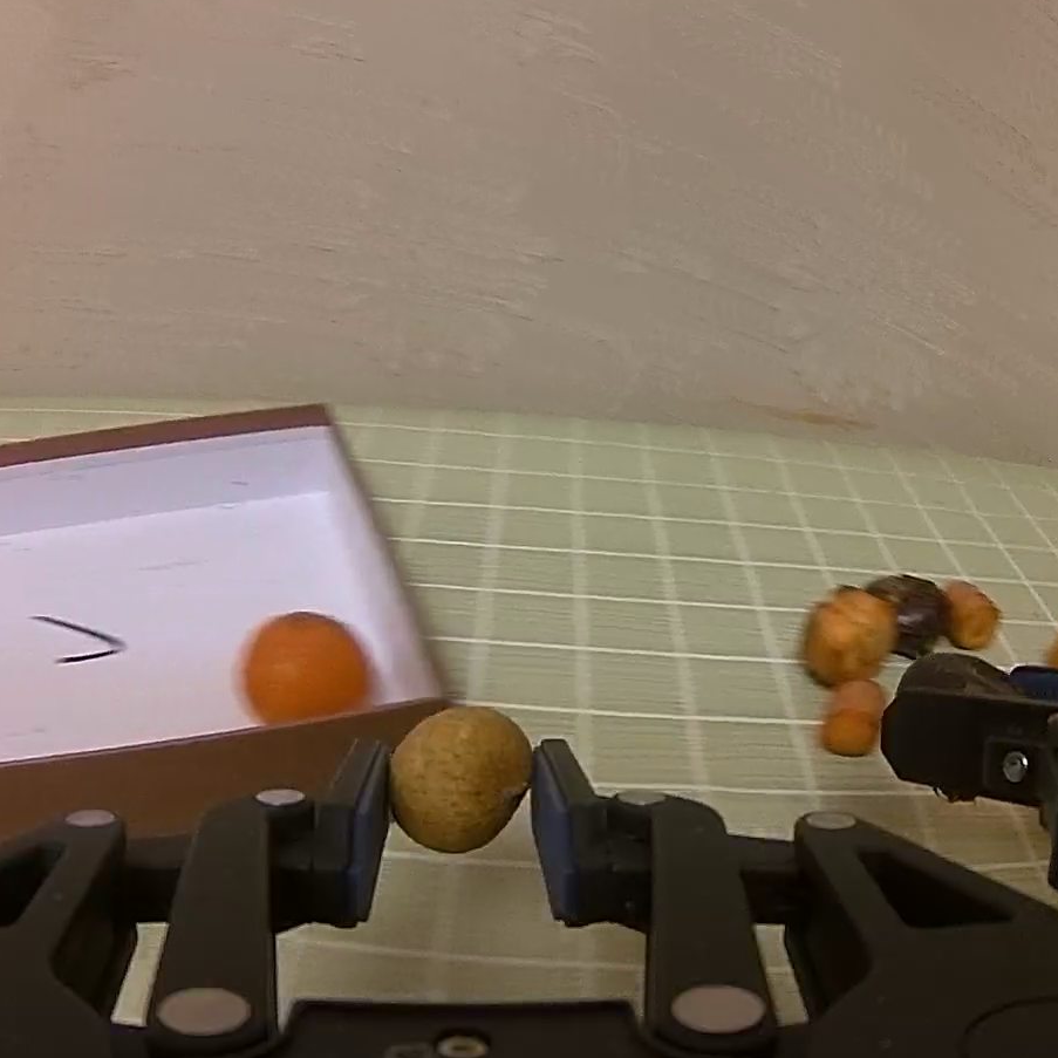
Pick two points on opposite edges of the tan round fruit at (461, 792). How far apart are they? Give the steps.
Real span ≈ 2.5 cm
Edge pixels: (461, 705), (461, 853)
Apparent span = 853 - 705 = 148 px
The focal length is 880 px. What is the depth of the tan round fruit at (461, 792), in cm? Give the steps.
Distance = focal length * real span / apparent span = 880 * 2.5 / 148 = 14.9 cm
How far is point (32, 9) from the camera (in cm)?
39.7
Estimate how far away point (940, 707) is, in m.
0.150
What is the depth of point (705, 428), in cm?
51.3
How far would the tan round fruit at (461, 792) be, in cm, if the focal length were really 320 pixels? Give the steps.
Distance = focal length * real span / apparent span = 320 * 2.5 / 148 = 5.4 cm
